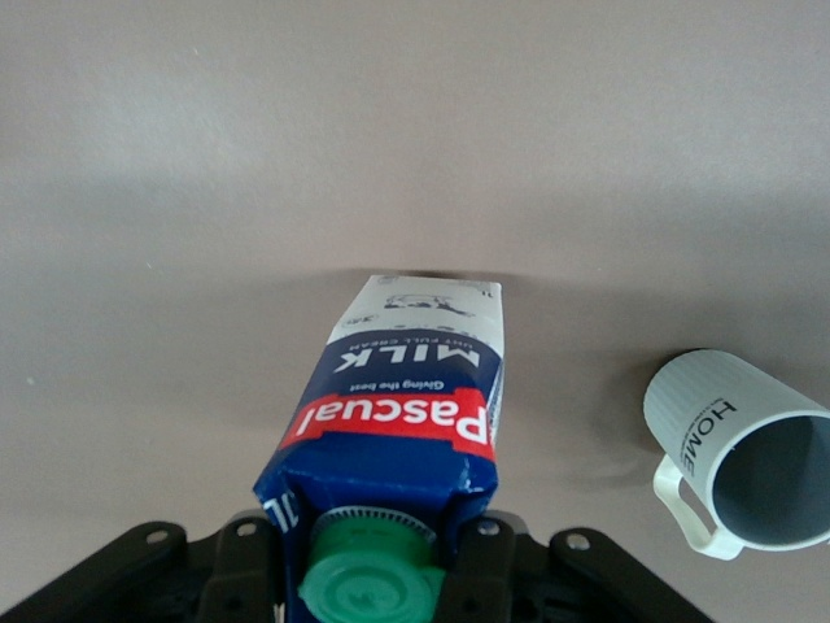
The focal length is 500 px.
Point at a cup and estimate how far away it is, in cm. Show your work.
Pixel: (759, 500)
Edges: (737, 357), (737, 554)
Size in pixels = 554 − 357 = 197 px
Real size ≈ 11.4 cm
Depth = focal length × real size / size in pixels = 500 × 11.4 / 197 = 28.9 cm
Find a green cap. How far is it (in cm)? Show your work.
Pixel: (372, 574)
Edges: (309, 569), (440, 569)
Size in pixels = 440 − 309 = 131 px
Real size ≈ 2.9 cm
Depth = focal length × real size / size in pixels = 500 × 2.9 / 131 = 11.1 cm
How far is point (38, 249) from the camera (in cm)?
33.5
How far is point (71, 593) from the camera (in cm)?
9.3
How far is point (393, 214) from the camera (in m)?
0.317
